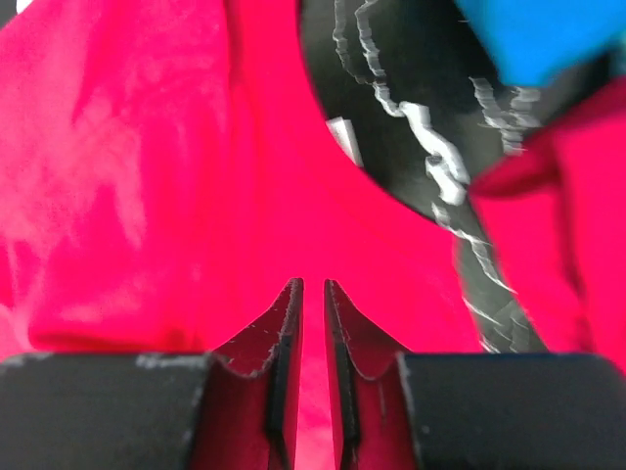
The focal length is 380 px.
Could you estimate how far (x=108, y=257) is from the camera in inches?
7.70

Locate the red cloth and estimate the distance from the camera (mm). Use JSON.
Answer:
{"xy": [147, 176], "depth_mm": 197}

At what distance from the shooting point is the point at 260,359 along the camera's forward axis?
7.5 cm

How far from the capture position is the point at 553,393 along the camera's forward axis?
0.032 meters

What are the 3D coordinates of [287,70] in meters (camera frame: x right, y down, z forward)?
(-0.014, -0.080, 0.181)

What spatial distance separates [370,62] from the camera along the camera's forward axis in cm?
18.1

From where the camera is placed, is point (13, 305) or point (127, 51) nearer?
point (127, 51)

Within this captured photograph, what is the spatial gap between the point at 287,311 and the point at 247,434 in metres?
0.054

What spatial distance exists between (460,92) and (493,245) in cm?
7.6

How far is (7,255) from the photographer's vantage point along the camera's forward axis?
0.214 m

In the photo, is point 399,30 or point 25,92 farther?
point 25,92

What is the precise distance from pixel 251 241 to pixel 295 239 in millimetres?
23

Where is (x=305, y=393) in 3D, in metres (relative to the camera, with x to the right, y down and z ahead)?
(-0.006, 0.086, 0.214)

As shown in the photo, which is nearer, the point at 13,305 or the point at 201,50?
the point at 201,50

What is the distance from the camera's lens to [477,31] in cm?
13.7

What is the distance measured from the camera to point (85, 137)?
199mm

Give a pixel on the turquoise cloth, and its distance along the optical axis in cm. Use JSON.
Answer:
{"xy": [538, 34], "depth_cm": 12.9}

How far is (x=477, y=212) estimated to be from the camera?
0.619 feet
